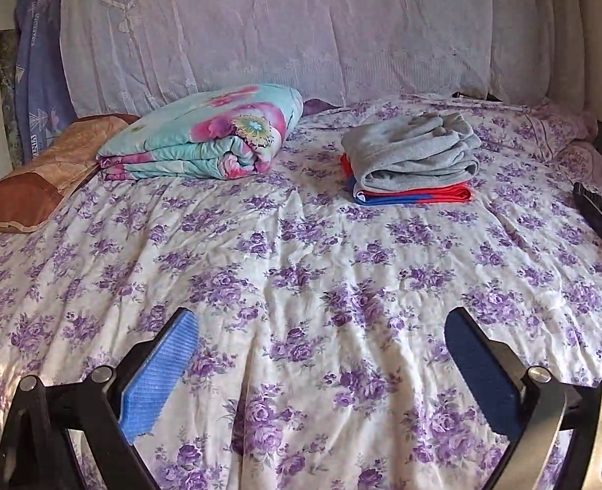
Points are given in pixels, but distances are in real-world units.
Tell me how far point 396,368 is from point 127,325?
0.887ft

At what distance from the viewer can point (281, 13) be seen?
2.250ft

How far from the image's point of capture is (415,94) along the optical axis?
0.749 meters

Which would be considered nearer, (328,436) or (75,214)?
(328,436)

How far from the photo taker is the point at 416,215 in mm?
441

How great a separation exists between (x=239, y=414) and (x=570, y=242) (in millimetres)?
533

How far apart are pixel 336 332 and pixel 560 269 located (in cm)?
33.3

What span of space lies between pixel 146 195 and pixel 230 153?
18.2 cm

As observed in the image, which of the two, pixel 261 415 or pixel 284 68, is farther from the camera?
pixel 284 68

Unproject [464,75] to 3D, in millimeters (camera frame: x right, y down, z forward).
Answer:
(471, -488, 679)

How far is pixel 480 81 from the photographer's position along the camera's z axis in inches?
26.68

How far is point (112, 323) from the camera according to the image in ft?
0.891

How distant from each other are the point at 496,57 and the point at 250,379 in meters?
0.982

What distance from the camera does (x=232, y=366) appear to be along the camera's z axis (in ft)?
0.797

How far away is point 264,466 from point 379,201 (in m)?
0.408

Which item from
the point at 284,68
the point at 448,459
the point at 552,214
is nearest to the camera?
the point at 448,459

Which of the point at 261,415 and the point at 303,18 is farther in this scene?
the point at 303,18

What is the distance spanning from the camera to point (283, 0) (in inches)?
25.97

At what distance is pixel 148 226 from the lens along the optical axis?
42.9 centimetres

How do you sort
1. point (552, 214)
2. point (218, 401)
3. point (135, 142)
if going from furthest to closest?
1. point (135, 142)
2. point (552, 214)
3. point (218, 401)

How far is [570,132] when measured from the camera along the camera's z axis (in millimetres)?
576

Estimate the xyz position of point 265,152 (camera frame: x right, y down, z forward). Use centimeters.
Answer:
(-6.9, -17.2, 54.6)

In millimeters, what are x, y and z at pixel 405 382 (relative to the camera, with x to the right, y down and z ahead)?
(86, 117, 225)
